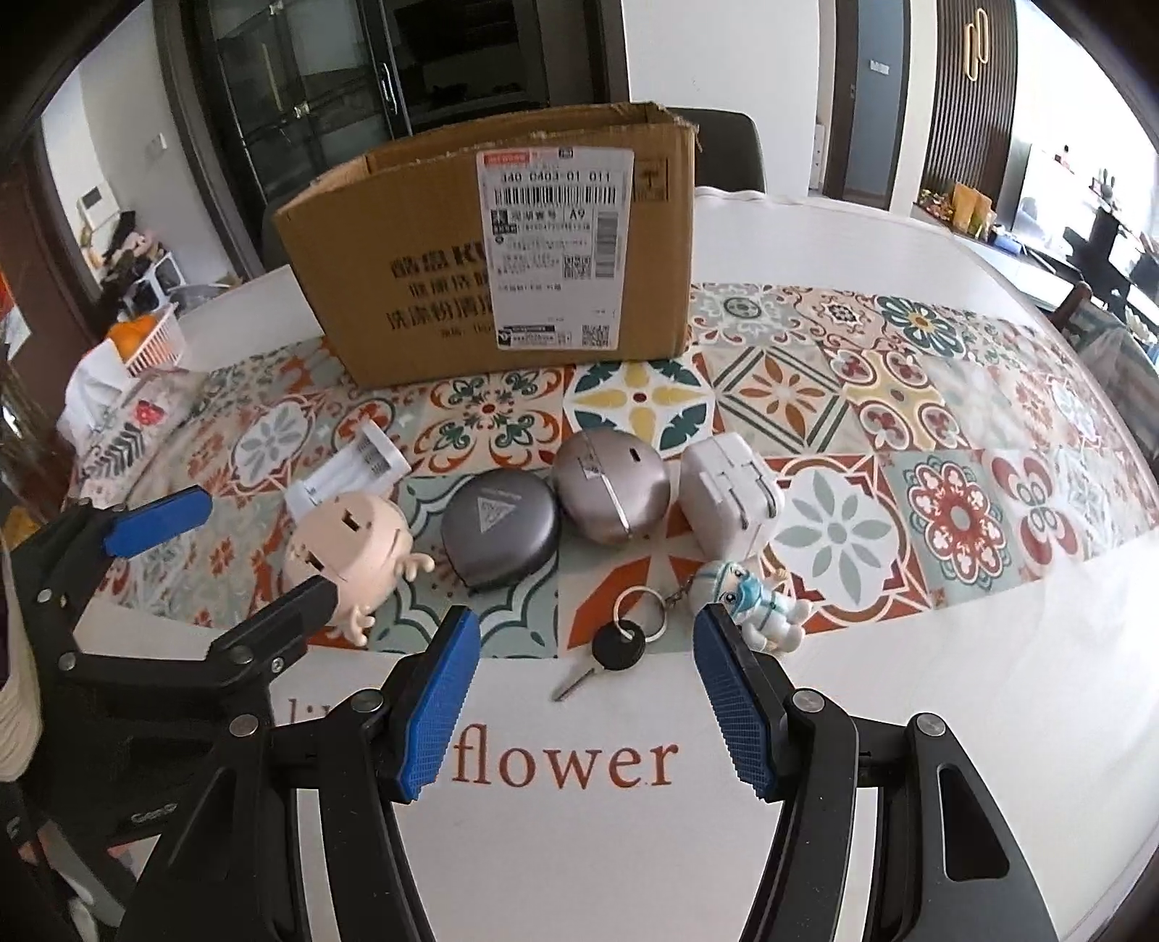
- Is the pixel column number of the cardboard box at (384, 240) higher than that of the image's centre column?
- no
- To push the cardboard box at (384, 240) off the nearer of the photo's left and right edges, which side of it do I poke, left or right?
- right
